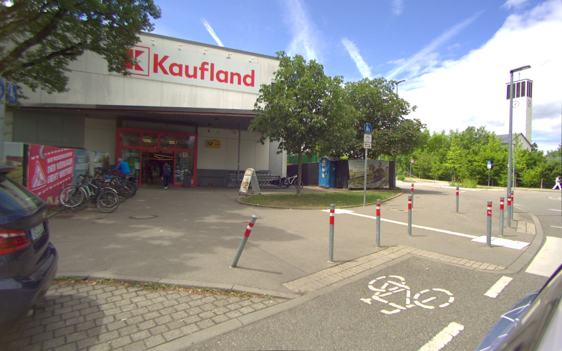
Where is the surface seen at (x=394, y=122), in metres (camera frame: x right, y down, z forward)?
(7.36, -2.97, 18.27)

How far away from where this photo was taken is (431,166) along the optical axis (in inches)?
1850

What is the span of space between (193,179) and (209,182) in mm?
2212

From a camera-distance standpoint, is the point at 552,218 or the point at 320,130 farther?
the point at 320,130

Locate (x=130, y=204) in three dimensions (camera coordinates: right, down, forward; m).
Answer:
(-5.63, 1.18, 11.17)

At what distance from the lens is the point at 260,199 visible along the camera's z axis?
1291 cm

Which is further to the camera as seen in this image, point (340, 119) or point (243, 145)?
point (243, 145)

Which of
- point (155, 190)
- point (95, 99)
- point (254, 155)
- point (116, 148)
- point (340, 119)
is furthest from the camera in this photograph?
point (254, 155)

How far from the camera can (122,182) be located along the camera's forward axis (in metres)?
11.6

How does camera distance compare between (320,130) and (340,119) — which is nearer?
(340,119)

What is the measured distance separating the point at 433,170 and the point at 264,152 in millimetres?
32423

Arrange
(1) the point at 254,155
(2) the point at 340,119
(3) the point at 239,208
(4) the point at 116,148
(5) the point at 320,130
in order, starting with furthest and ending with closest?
(1) the point at 254,155, (4) the point at 116,148, (5) the point at 320,130, (2) the point at 340,119, (3) the point at 239,208

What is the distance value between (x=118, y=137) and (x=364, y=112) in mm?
16177

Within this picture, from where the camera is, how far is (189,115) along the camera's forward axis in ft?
58.9

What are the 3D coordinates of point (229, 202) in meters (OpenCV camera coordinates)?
(-2.00, 1.24, 12.15)

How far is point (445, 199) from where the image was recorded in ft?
44.3

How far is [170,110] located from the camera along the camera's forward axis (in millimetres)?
17254

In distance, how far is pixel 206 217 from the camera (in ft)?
28.6

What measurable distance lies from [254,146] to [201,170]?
452 centimetres

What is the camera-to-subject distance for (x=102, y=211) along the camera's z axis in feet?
30.7

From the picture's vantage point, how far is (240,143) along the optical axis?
2300 centimetres

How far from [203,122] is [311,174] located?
941cm

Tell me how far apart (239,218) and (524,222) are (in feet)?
28.2
